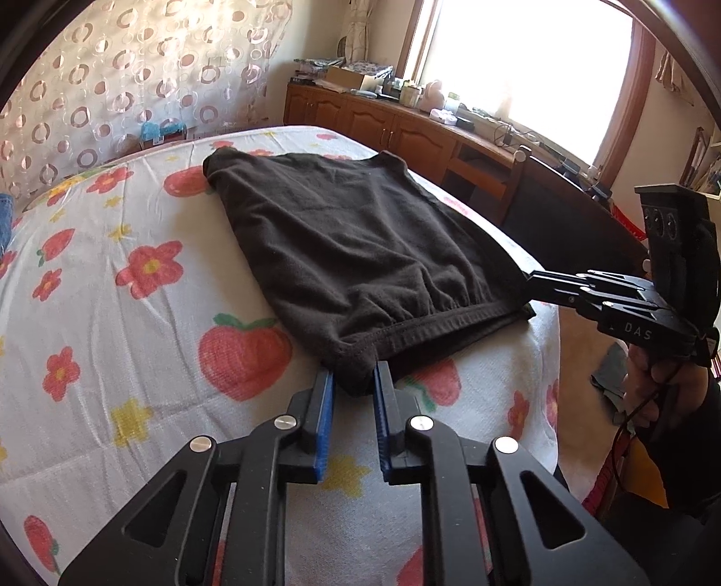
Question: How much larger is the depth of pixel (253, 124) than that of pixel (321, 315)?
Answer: 144.5 cm.

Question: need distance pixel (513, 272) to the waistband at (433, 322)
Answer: 10.3 cm.

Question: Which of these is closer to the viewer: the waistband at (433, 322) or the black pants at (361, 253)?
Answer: The waistband.

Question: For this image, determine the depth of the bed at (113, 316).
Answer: 11.5 cm.

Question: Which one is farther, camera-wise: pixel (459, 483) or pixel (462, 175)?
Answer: Pixel (462, 175).

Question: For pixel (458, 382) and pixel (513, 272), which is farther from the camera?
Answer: Pixel (513, 272).

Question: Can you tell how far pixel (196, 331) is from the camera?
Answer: 12.6 cm.

